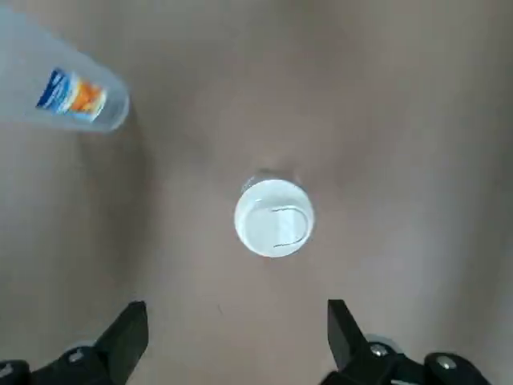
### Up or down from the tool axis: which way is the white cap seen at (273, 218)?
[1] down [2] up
2

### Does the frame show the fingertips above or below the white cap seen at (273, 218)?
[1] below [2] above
1

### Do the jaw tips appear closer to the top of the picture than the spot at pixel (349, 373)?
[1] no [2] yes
2

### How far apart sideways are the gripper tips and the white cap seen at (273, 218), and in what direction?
right 0.019 meters

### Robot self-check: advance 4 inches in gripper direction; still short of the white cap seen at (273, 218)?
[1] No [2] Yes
1

